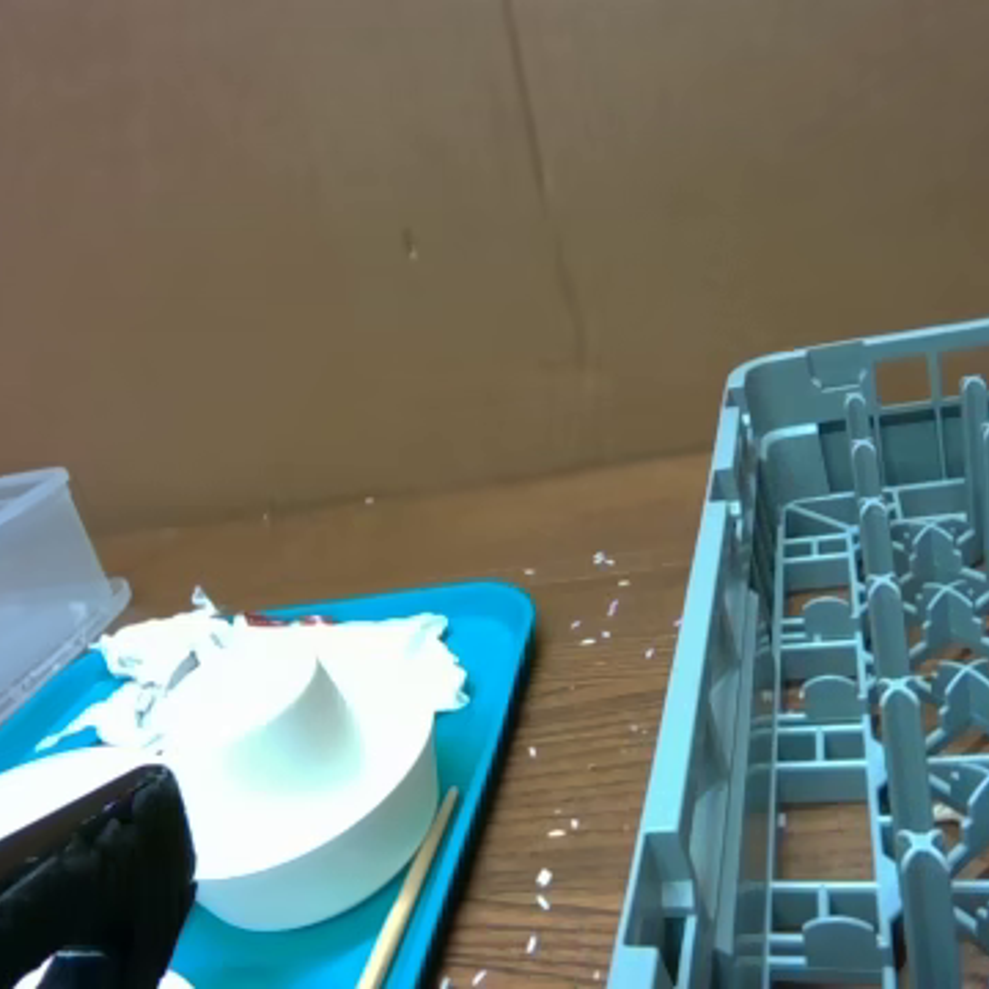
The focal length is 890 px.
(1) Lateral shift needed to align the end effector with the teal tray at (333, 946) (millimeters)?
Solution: 100 mm left
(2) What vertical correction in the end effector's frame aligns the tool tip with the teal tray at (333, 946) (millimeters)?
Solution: 210 mm down
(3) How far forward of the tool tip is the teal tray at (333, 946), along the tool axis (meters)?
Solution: 0.150 m
